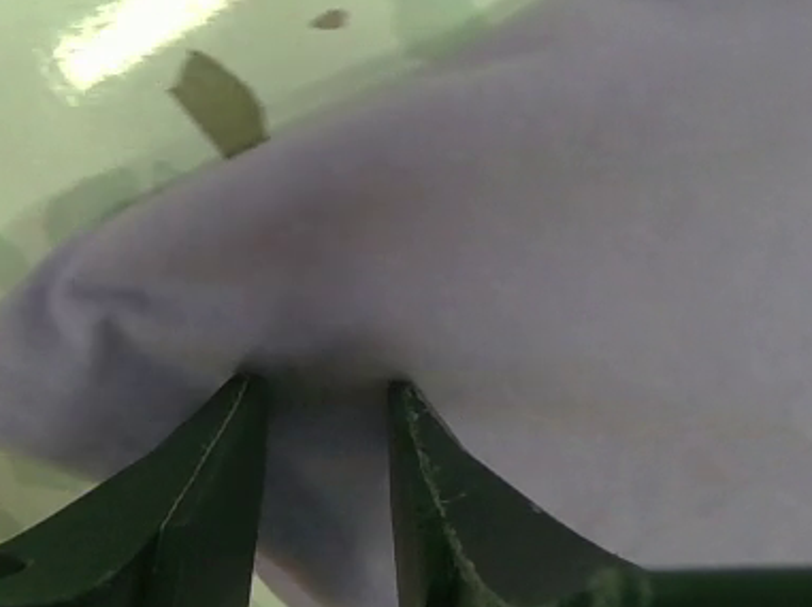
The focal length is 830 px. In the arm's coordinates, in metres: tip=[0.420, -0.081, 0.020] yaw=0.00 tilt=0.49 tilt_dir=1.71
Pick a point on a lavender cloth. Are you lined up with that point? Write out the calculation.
Lavender cloth: at (689, 239)
Spot straight below the gripper: (325, 388)
Error right in the picture ≈ 0.061 m
Error up in the picture ≈ 0.030 m
Picture right, in the arm's axes = (cos(yaw), sin(yaw)) = (cos(0.00), sin(0.00)) = (1.000, 0.000)
Picture up, in the arm's axes = (-sin(yaw), cos(yaw)) = (0.000, 1.000)
Move = error right × picture right + error up × picture up = 0.061 × (1.000, 0.000) + 0.030 × (0.000, 1.000) = (0.061, 0.030) m
New position = tip + move = (0.420, -0.081) + (0.061, 0.030) = (0.481, -0.051) m
Length of the move = √(0.061² + 0.030²) = 0.068 m
Lined up (within 0.02 m)? 0.068 ≥ 0.02, so no
